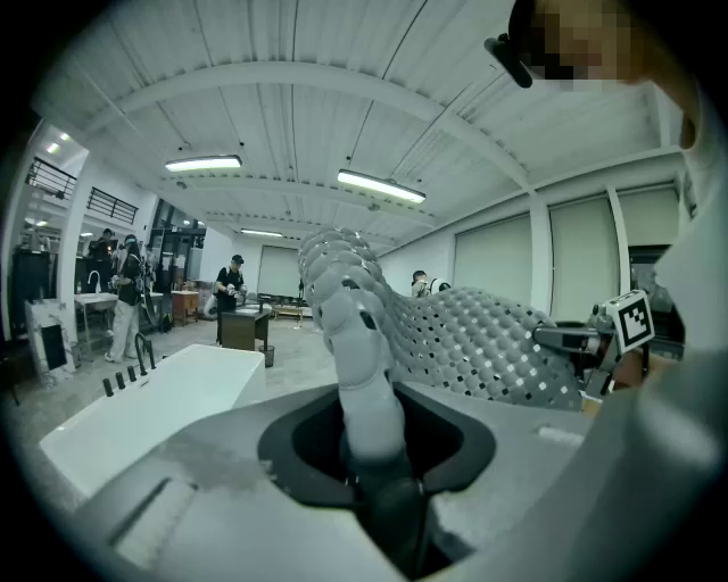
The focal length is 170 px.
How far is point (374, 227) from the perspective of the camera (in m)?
4.091

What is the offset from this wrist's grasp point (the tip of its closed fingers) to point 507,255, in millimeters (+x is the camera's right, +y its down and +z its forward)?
(2091, -612, 1982)

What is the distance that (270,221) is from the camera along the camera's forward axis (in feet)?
12.757

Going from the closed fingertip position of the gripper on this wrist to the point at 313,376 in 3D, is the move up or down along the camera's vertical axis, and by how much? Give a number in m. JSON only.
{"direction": "down", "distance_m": 1.072}

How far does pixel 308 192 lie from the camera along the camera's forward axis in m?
2.424

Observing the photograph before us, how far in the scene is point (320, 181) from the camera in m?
2.344

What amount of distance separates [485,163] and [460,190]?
636 mm

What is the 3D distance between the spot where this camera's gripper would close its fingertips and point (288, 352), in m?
3.132

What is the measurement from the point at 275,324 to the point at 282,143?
4.274 meters

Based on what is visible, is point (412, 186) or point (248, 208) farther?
point (248, 208)

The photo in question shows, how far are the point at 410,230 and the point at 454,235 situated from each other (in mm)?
1218

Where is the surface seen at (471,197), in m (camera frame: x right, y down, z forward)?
(1.629, -1.484, 2.213)

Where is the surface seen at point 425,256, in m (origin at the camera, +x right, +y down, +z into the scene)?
(1.303, -0.797, 3.587)

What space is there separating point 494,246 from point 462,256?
0.621 metres

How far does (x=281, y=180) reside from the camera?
2.282 meters

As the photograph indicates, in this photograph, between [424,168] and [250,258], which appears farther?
[250,258]

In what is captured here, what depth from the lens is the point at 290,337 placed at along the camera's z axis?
3604mm

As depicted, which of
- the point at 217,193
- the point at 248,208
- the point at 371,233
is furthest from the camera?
the point at 371,233

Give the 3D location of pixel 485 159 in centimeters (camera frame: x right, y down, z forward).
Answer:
(135.9, -152.6, 143.1)

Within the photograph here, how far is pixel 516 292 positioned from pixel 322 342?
3.624 m

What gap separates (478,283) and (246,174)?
4.128m

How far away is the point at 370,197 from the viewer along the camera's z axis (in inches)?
105.74

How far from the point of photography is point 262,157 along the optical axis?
1.728 meters

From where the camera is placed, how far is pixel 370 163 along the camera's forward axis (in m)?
1.873

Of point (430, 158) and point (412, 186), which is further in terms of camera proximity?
point (412, 186)

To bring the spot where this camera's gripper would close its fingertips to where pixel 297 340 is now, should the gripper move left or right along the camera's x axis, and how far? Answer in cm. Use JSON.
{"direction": "left", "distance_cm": 148.9}

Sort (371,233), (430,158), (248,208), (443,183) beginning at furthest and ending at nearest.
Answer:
(371,233), (248,208), (443,183), (430,158)
